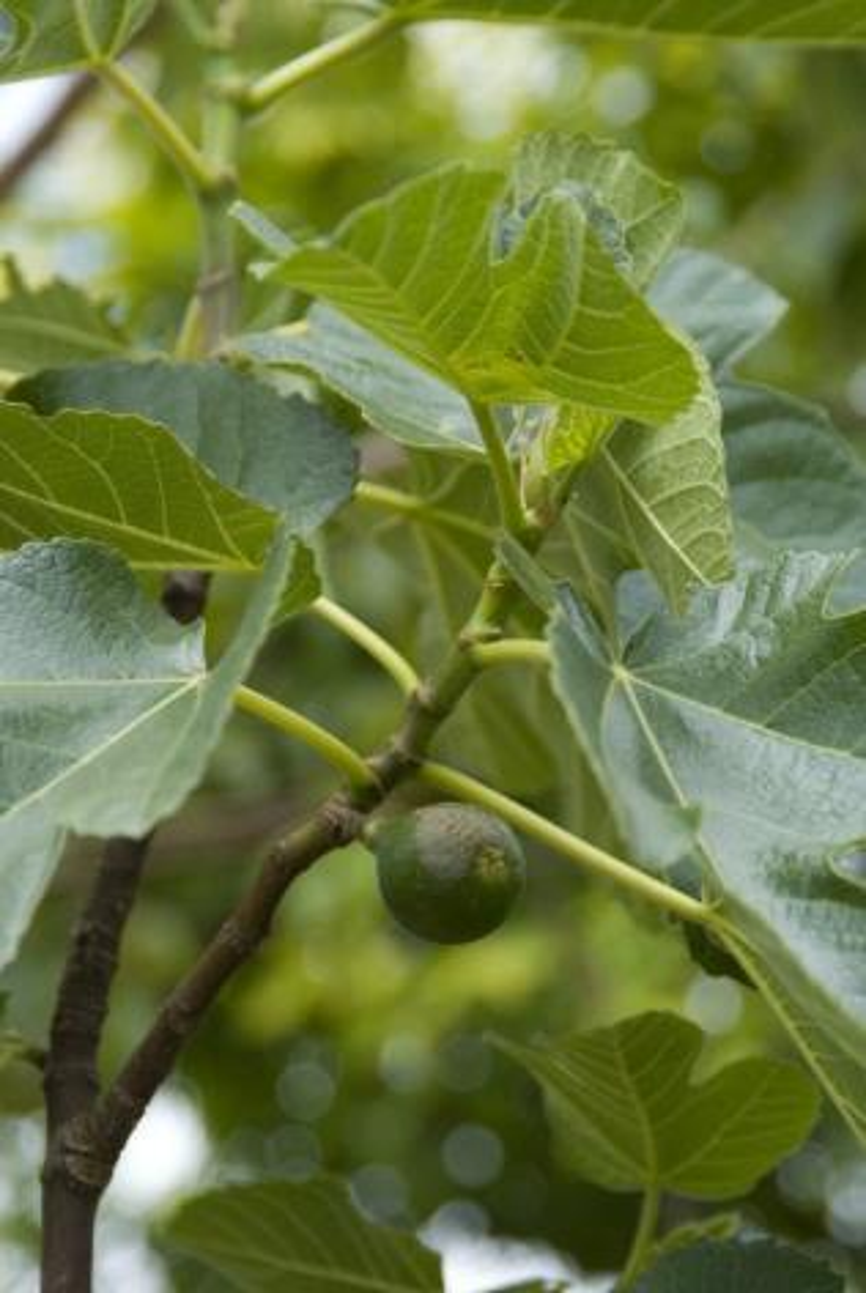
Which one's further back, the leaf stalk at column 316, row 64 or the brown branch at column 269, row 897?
The leaf stalk

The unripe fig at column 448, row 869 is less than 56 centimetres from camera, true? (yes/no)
No

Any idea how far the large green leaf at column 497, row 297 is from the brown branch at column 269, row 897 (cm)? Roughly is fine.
16 centimetres

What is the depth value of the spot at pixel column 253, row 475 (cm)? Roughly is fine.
93 centimetres

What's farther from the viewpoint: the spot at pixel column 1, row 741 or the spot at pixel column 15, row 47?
The spot at pixel column 15, row 47

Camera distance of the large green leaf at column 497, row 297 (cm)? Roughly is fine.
79 centimetres

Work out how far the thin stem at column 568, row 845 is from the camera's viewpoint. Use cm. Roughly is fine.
84 centimetres

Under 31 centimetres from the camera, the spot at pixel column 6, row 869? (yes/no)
No

